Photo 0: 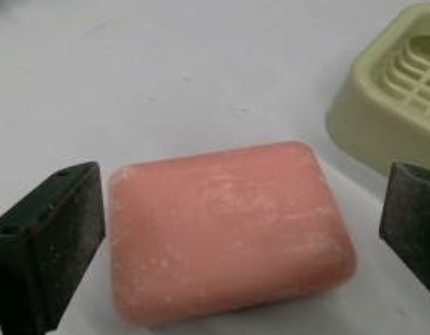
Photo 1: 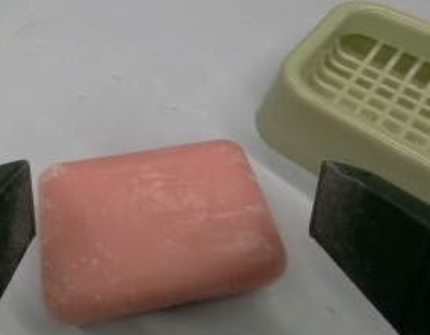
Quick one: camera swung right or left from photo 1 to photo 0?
Left.
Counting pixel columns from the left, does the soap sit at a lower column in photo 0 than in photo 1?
No.
